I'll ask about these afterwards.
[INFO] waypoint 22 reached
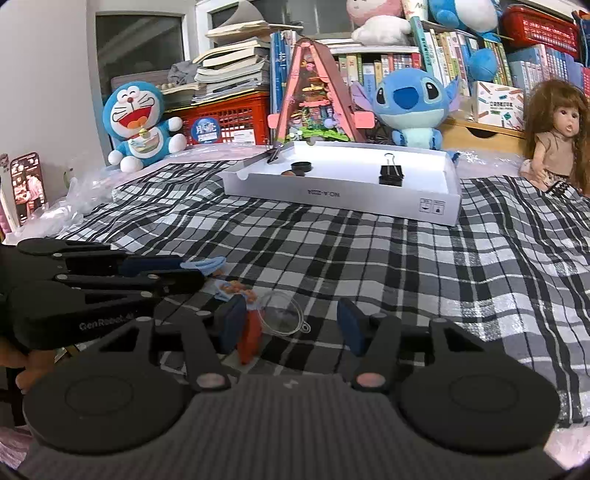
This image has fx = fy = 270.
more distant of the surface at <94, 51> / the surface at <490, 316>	surface at <94, 51>
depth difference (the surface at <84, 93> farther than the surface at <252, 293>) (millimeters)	284
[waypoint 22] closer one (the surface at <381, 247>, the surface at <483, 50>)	surface at <381, 247>
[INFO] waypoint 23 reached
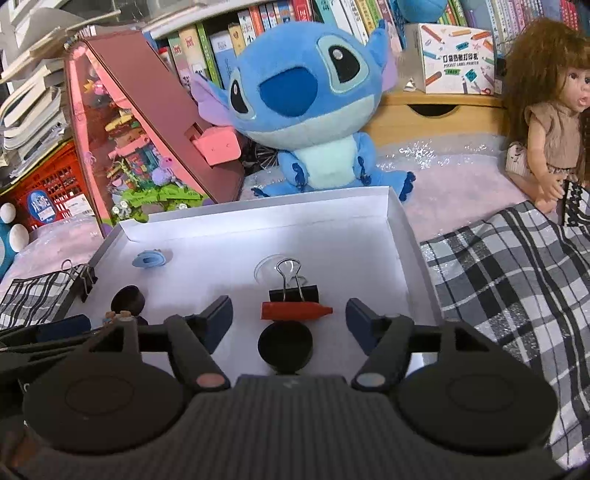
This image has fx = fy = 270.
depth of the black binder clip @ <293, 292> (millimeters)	182
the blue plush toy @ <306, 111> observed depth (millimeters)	203
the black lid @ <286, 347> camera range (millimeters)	158
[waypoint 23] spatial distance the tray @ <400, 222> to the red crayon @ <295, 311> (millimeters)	107
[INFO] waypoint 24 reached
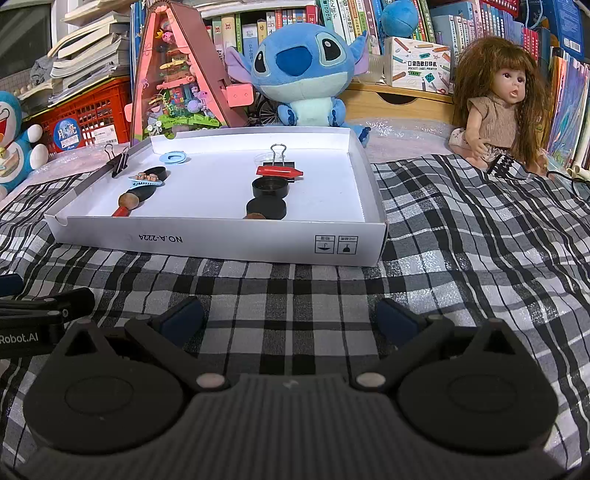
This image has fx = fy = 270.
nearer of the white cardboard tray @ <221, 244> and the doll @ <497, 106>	white cardboard tray
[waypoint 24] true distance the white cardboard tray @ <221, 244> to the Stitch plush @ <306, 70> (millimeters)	260
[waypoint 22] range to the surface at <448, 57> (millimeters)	458
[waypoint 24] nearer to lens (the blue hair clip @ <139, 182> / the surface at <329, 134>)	blue hair clip @ <139, 182>
